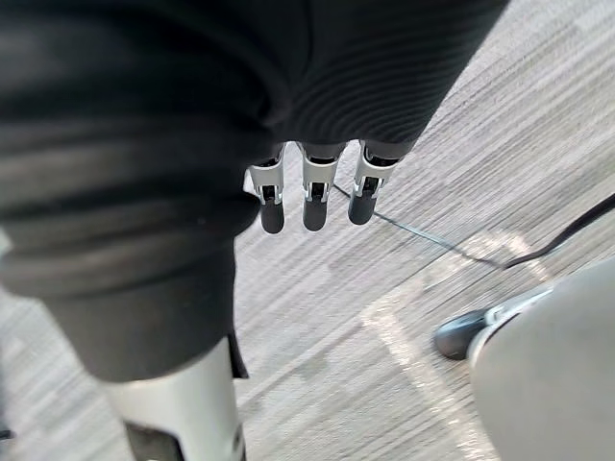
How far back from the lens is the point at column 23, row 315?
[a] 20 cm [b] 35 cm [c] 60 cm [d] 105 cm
d

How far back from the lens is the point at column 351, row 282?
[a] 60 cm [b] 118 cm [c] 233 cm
a

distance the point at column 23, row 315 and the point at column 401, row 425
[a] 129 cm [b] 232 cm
a

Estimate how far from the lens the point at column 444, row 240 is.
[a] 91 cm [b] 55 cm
b

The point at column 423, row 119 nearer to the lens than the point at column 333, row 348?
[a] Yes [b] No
a

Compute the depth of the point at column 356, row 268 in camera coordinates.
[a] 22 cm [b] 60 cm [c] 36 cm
b

